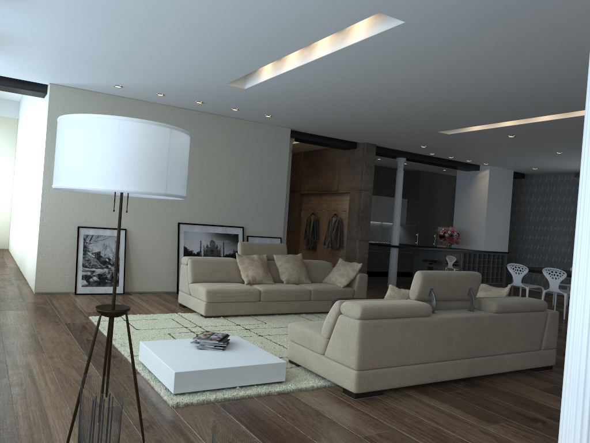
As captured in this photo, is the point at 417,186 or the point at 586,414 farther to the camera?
the point at 417,186

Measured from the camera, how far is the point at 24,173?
10.4 meters

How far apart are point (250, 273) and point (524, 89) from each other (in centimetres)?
409

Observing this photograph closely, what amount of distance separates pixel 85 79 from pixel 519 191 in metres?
11.2

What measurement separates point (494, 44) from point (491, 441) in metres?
3.31

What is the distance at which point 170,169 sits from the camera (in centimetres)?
266

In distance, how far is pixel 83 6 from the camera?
440 cm

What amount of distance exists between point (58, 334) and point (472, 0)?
4.73 metres

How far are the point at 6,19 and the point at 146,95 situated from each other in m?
2.80

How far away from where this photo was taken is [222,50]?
5.30 m

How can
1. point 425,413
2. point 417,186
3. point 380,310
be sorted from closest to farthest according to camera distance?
point 425,413
point 380,310
point 417,186

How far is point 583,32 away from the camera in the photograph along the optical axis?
13.7 ft

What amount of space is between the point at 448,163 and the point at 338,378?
29.9ft

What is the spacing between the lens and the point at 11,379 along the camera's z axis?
3.66 m

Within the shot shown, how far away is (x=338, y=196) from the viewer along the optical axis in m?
11.2

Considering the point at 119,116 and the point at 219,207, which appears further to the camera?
the point at 219,207

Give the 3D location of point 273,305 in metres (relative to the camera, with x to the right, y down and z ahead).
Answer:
(-0.29, 1.11, 6.78)

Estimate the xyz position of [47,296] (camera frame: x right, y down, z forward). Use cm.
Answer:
(-342, 104, 707)

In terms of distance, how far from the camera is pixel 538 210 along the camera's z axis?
13173mm

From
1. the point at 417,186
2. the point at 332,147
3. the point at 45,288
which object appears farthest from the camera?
the point at 417,186

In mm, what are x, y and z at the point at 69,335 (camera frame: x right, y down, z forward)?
(-2228, 1124, 5046)

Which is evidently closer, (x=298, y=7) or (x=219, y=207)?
(x=298, y=7)

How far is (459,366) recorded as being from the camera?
435cm
